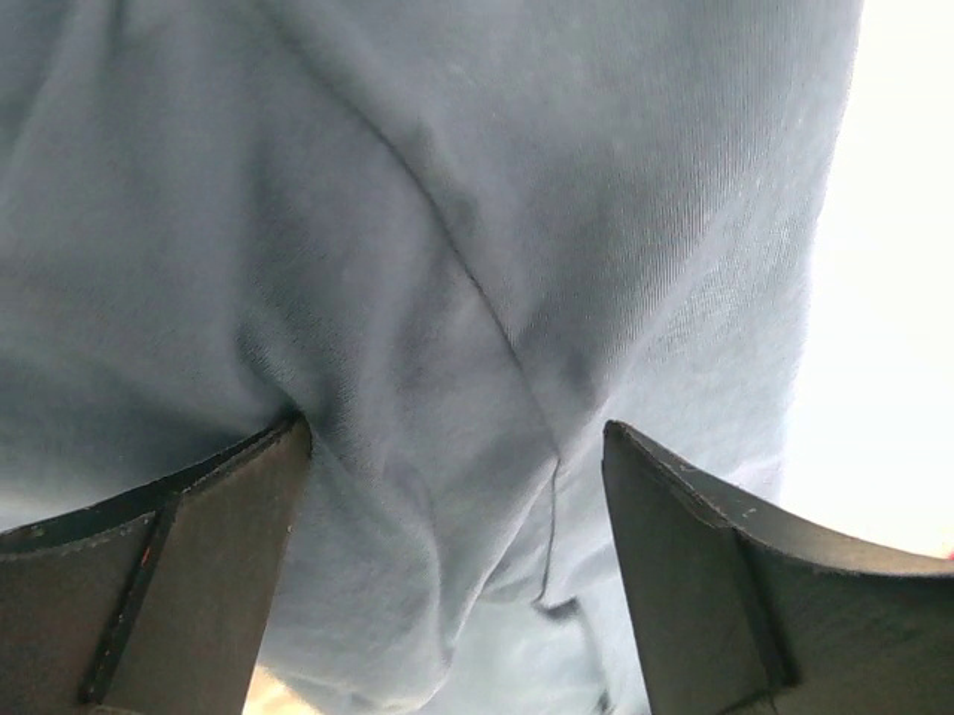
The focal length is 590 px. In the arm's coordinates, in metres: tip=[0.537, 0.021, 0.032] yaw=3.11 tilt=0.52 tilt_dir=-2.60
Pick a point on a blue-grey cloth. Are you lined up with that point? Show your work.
Blue-grey cloth: pixel (468, 231)
Spot straight below the gripper: (446, 422)
Error right in the image ≈ 0.006 m
Error up in the image ≈ 0.050 m
Image right, in the arm's axes = (cos(yaw), sin(yaw)) = (cos(3.11), sin(3.11)) = (-1.000, 0.032)
Image up, in the arm's axes = (-sin(yaw), cos(yaw)) = (-0.032, -1.000)
Move = error right × image right + error up × image up = 0.006 × (-1.000, 0.032) + 0.050 × (-0.032, -1.000) = (-0.008, -0.050) m
Goal = tip + move = (0.537, 0.021) + (-0.008, -0.050) = (0.529, -0.029) m
Length of the move = √((-0.008)² + (-0.050)²) = 0.051 m
Lined up (within 0.02 m)? 0.051 ≥ 0.02, so no
